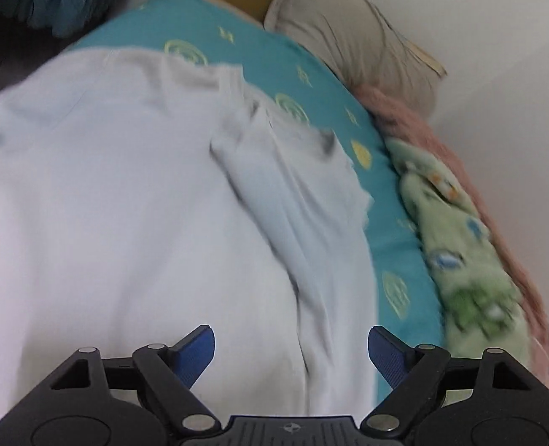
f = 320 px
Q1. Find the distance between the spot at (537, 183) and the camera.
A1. Its depth is about 0.713 meters.

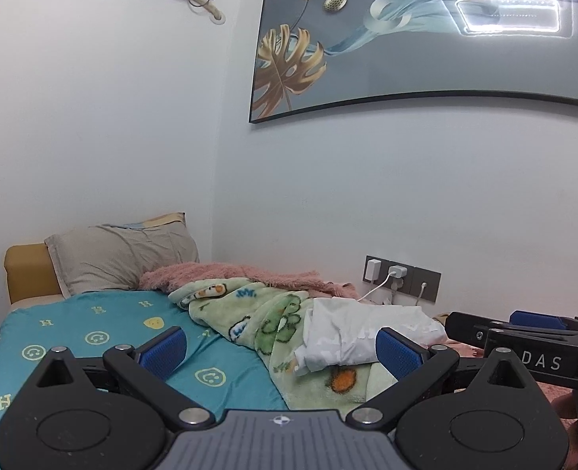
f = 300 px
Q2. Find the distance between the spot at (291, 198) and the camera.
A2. Its depth is about 1.210 meters.

